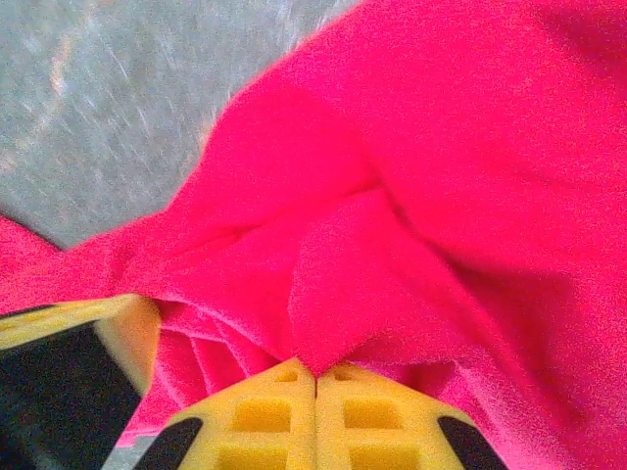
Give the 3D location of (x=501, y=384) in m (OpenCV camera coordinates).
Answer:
(0.055, 0.046, 0.114)

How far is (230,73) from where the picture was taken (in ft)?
0.63

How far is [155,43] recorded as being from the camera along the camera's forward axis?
0.674 feet

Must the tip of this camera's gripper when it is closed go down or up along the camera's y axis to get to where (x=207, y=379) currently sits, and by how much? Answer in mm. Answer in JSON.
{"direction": "down", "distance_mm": 30}

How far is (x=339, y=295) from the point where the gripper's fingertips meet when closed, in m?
0.02

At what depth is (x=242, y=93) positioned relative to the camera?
153 mm

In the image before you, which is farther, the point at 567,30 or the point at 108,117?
the point at 108,117

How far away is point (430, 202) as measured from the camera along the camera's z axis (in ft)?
0.42

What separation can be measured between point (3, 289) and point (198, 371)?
0.15 meters

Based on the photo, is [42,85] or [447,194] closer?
[447,194]

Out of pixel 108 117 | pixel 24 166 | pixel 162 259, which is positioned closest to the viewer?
pixel 162 259

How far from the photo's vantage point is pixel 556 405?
0.384 ft

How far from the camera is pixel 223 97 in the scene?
196 mm

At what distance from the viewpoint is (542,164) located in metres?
0.12

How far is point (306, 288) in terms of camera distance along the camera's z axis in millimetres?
113

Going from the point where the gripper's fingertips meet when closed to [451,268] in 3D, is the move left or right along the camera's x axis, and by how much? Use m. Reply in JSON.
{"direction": "right", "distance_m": 0.044}

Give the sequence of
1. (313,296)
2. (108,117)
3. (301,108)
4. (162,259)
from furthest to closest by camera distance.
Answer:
(108,117) > (162,259) > (301,108) > (313,296)

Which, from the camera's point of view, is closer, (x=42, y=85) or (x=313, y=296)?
(x=313, y=296)

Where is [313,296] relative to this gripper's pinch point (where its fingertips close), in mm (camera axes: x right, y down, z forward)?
(-1, -17, 16)

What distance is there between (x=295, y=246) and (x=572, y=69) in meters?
0.10

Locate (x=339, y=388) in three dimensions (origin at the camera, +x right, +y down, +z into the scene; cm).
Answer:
(0.4, 3.0, 7.3)

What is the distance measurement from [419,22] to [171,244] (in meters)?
0.13

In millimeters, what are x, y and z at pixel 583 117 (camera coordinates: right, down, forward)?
(80, -34, 115)

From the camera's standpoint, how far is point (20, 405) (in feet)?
0.35

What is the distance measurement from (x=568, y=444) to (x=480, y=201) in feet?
0.26

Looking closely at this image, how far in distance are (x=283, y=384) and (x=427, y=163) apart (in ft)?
0.28
